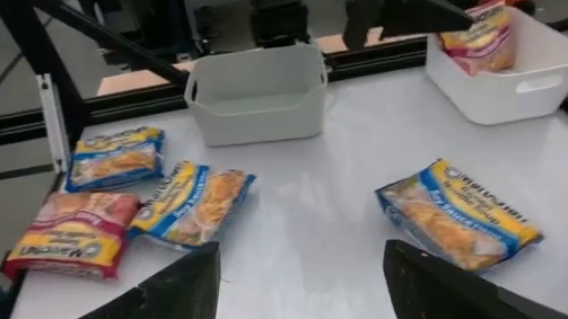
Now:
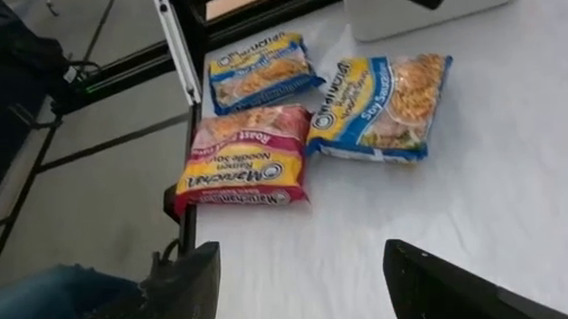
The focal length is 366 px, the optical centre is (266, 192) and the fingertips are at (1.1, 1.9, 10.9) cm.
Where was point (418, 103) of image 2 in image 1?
[214, 210]
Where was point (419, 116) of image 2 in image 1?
[212, 221]
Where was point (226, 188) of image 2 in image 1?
[50, 260]
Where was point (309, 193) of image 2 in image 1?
[120, 271]
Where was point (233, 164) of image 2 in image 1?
[63, 239]
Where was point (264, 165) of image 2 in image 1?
[88, 244]
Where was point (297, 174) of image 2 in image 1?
[113, 255]
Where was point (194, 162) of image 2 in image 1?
[32, 233]
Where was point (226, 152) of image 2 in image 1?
[61, 228]
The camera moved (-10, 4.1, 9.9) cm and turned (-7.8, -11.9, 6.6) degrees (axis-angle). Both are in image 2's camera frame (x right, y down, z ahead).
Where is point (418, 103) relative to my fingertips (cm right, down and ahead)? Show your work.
Same point in image 1: (214, 210)
Lens distortion: small
Corrected for the turn = (214, 210) rotated by (7.8, 11.9, -6.6) degrees = (290, 162)
Parallax in x = 290 - 418 = -128 px
Pixels from centre = 290 - 266 = 24 px
Depth = (focal length · move right - pixels from centre · move ahead) / parallax = (366 · (-10) - 24 · 9.9) / (-128) = (-3660 - 237.6) / (-128) = -3897.6 / (-128) = 30.4 cm
Right of the camera ≈ 12.8 cm
Down from the camera ≈ -7.5 cm
Offset = (right, down, depth) - fingertips = (12.8, -7.5, 30.4) - (1.1, 1.9, 10.9) = (11.7, -9.4, 19.5) cm
Between the fingers? no
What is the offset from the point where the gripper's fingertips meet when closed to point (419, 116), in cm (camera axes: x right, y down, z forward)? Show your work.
Same point in image 1: (212, 221)
Lens distortion: small
Corrected for the turn = (212, 221) rotated by (7.8, 11.9, -6.6) degrees = (289, 173)
Parallax in x = 289 - 419 = -130 px
Pixels from centre = 289 - 266 = 23 px
Depth = (focal length · move right - pixels from centre · move ahead) / parallax = (366 · (-10) - 23 · 9.9) / (-130) = (-3660 - 227.7) / (-130) = -3887.7 / (-130) = 29.9 cm
Right of the camera = (x - centre x) · depth / focal length = (419 - 266) · 29.9 / 366 = 12.5 cm
Down from the camera = (y - centre y) · depth / focal length = (116 - 192) · 29.9 / 366 = -6.2 cm
Offset = (right, down, depth) - fingertips = (12.5, -6.2, 29.9) - (1.1, 1.9, 10.9) = (11.4, -8.1, 19.0) cm
Between the fingers? no
